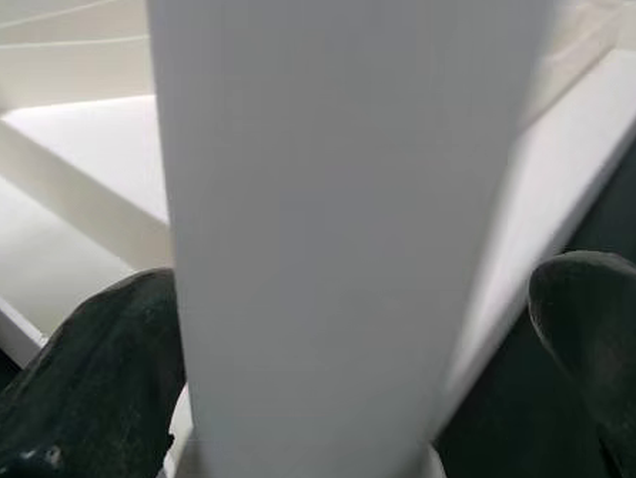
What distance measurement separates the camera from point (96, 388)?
0.064 metres

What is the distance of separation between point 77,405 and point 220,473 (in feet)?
0.079

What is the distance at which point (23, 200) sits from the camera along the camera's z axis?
0.772ft

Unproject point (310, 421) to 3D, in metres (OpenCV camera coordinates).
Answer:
(-0.001, 0.020, 0.065)

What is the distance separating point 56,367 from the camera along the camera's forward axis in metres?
0.064

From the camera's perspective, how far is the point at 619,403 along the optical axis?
0.243ft

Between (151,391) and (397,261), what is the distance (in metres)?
0.036

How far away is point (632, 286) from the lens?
3.04 inches

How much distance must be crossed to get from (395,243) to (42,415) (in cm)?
4.0

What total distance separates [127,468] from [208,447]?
14 millimetres

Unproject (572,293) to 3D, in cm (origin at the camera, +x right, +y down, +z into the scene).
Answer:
(3.9, 0.8, 8.7)

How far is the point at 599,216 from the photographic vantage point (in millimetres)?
256

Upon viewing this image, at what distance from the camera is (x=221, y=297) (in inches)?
2.28

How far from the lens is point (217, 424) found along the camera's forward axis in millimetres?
71

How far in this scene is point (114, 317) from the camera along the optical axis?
7.1 centimetres

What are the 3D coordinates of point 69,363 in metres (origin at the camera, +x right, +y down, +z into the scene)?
(-0.027, 0.014, 0.064)

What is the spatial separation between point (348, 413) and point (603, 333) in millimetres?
38

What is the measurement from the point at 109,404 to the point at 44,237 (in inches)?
6.70
